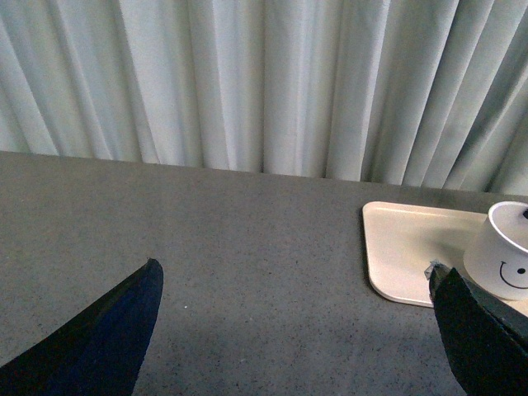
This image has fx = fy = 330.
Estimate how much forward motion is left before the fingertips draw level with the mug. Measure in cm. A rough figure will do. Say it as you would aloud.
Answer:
twenty centimetres
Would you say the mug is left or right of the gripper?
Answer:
right
